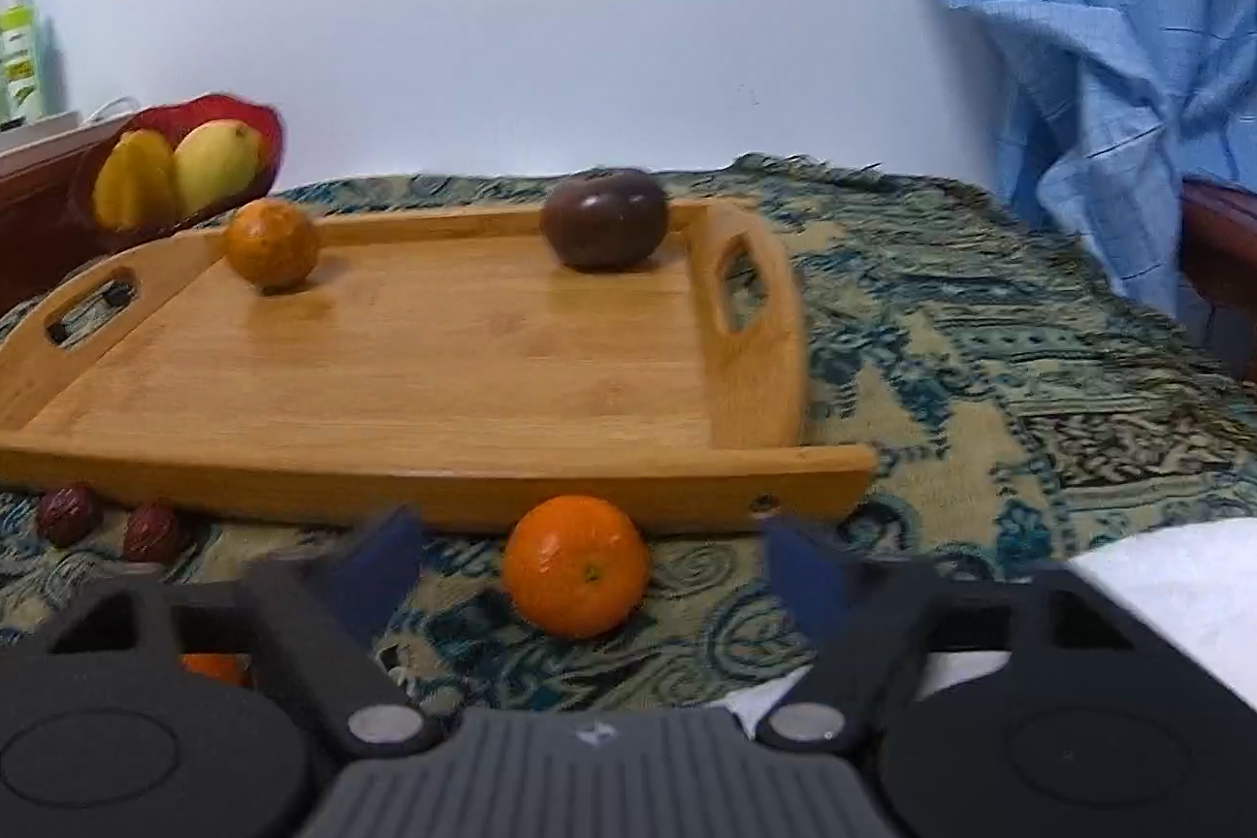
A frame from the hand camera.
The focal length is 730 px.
Prompt: Is the dark purple fruit at <604, 219> too wide to be grasped by fingers that can open only to 30 millimetres?
A) No
B) Yes
Response: B) Yes

Prompt: I'm trying to figure out the layout here. Is the dark purple fruit at <604, 219> on the left or the right of the red basket at <270, 128> in the photo?
A) right
B) left
Response: A) right

Prompt: State whether the wooden tray at <415, 384> lies to the right or left of the dark purple fruit at <604, 219> as seen in the image.
A) left
B) right
Response: A) left

Prompt: Would a robot that picked up the tangerine and carried it to the orange-brown fruit at <273, 243> need to move it farther from the camera or closer to the camera?
A) closer
B) farther
Response: B) farther

